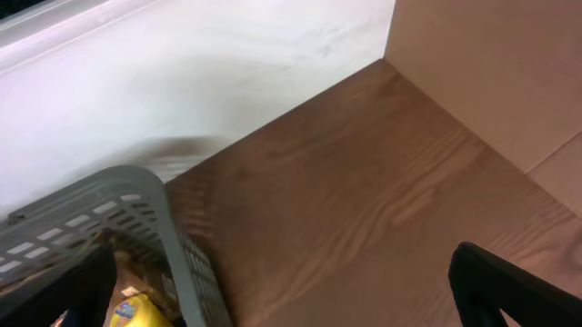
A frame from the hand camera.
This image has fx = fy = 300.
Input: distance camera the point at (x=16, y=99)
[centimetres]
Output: Roughly 39.0 cm from the viewpoint.
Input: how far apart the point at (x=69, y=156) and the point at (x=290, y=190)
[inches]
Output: Straight line: 15.8 in.
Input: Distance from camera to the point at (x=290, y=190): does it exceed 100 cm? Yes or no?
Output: No.
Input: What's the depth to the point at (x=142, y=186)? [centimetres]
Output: It's about 34.2 cm away.
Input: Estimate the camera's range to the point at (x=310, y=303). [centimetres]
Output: Looks like 51.0 cm.
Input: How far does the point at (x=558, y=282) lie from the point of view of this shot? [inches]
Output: Estimated at 18.8 in.
